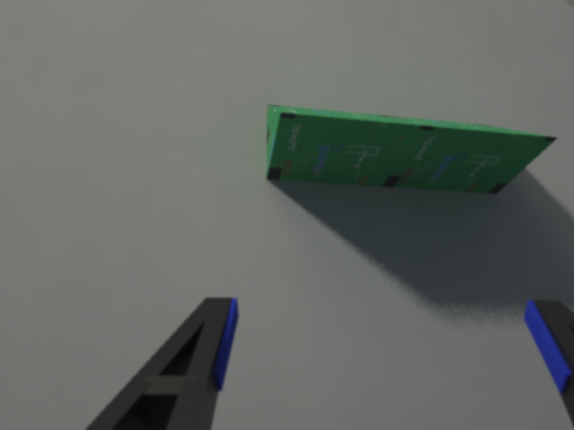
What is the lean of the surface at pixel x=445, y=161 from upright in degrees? 0°
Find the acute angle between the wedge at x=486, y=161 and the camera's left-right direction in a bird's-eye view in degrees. 0°
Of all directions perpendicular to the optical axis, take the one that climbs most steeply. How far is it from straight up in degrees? 64°
